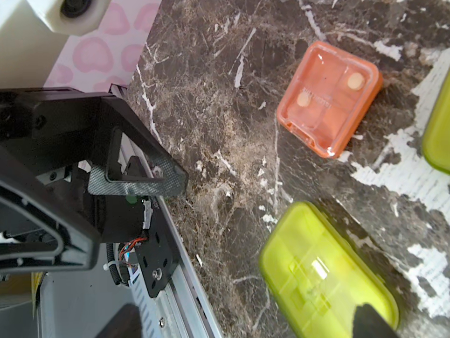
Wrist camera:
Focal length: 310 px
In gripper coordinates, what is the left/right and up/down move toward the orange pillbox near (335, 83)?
right 66 millimeters, then up 21 millimeters
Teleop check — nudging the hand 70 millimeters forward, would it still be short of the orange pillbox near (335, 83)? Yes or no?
yes
